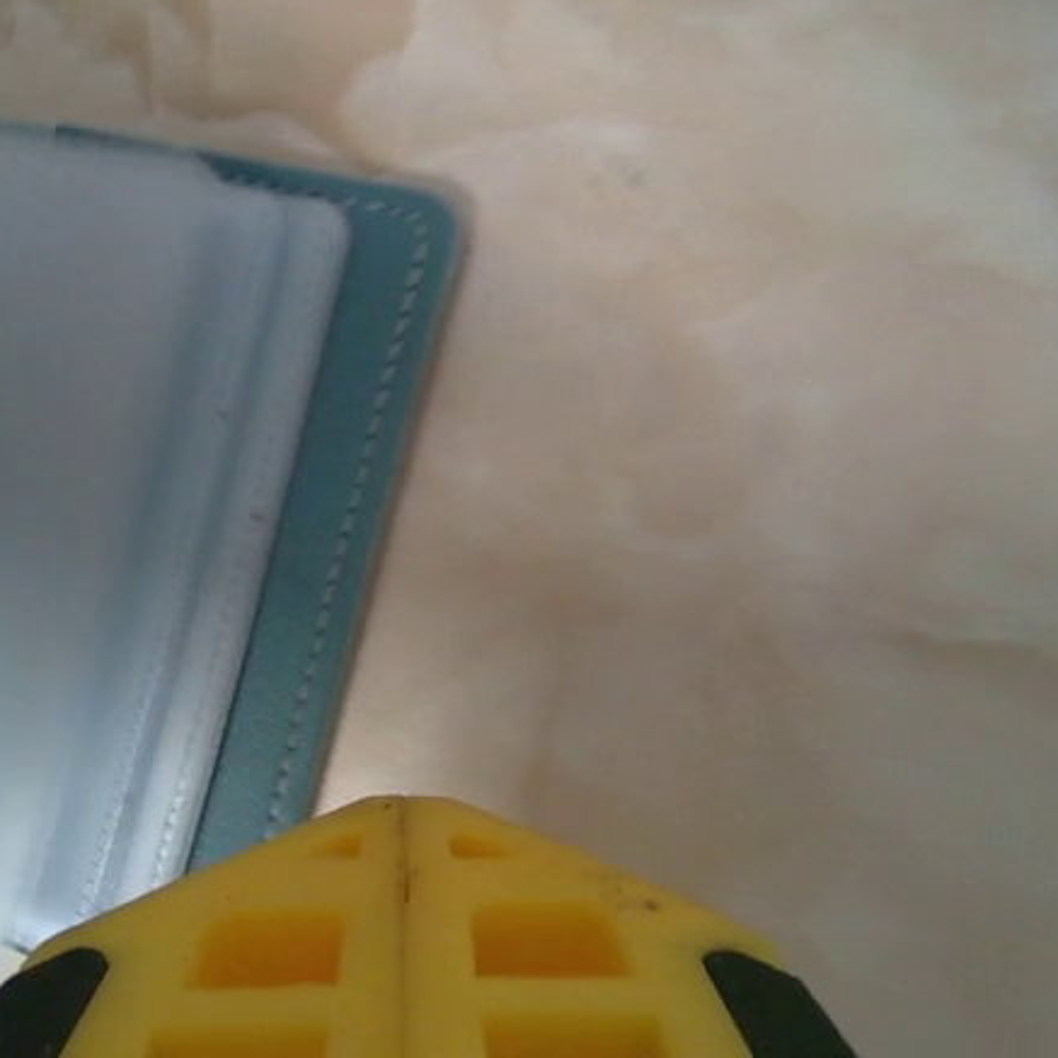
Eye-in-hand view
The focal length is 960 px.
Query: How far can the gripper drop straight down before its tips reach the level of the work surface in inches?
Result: 0.7 inches
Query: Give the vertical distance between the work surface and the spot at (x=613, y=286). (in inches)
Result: 0.0 inches
